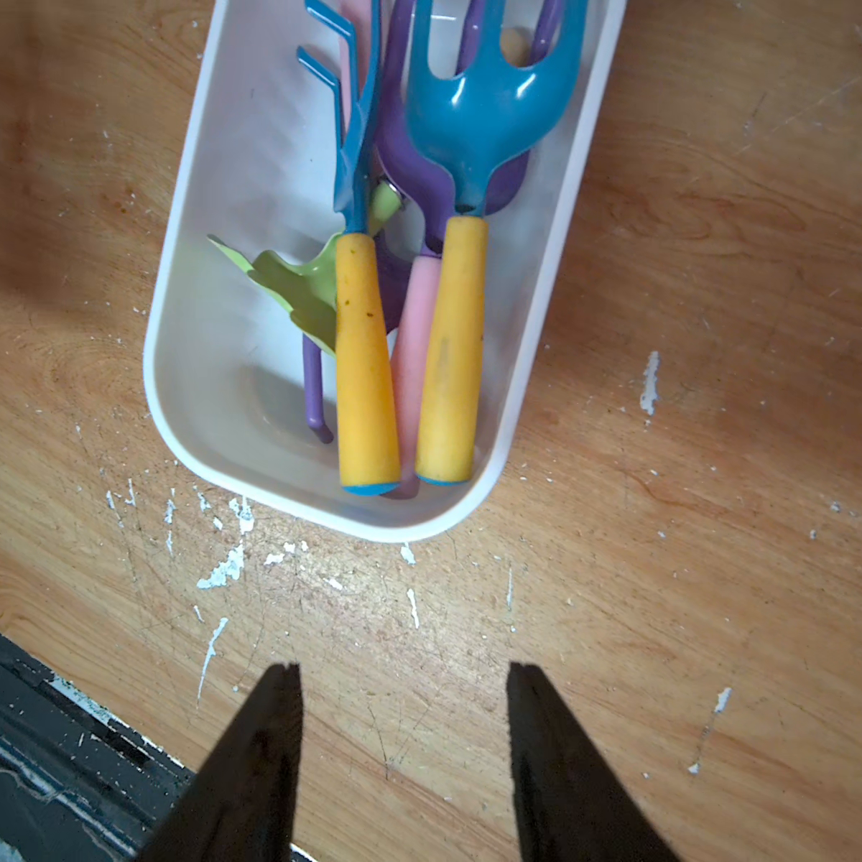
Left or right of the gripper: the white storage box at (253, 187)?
For the white storage box, it's left.
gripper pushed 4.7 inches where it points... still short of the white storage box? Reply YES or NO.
YES
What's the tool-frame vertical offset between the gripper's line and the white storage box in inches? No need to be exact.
It's 3 inches up.
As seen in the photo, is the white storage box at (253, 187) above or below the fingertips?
In the photo, the white storage box at (253, 187) is above the fingertips.
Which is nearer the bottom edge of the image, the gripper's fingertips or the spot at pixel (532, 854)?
The spot at pixel (532, 854) is nearer the bottom of the image than the gripper's fingertips.
